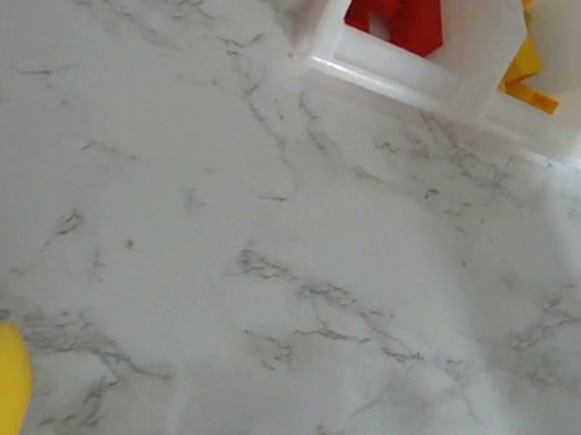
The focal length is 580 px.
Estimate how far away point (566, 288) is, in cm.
43.1
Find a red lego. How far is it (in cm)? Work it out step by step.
Location: (413, 28)
Endpoints: (398, 9), (440, 9)
Span in the image = 440 - 398 = 42 px
Physical span ≈ 2.9 cm
Distance from the camera = focal length × physical span / span in the image = 580 × 2.9 / 42 = 40.0 cm
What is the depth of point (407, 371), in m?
0.322
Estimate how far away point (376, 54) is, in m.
0.331
